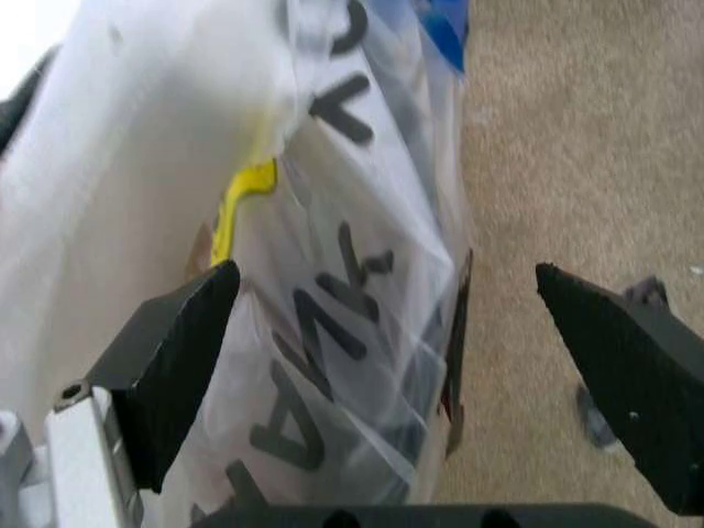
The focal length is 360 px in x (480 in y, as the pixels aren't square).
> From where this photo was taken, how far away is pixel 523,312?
approximately 34.4 centimetres
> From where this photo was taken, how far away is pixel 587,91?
approximately 37.9 centimetres
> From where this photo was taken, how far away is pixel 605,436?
approximately 29.7 centimetres
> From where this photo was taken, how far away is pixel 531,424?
approximately 31.6 centimetres
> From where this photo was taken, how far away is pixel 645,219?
approximately 33.8 centimetres
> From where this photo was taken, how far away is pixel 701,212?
approximately 32.8 centimetres
